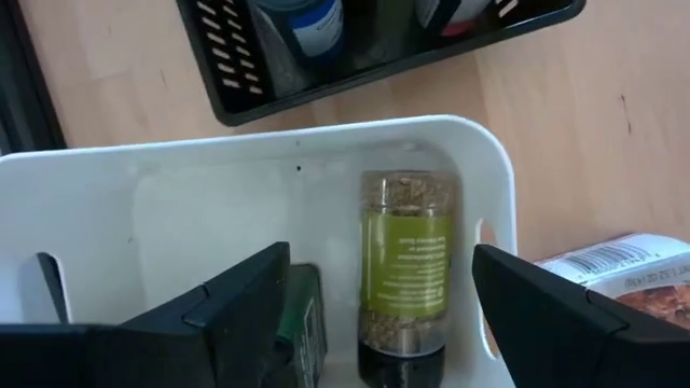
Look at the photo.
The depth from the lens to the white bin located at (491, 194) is 136 mm.
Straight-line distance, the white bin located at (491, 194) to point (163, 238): 182 mm.
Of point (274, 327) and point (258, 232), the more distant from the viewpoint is point (258, 232).
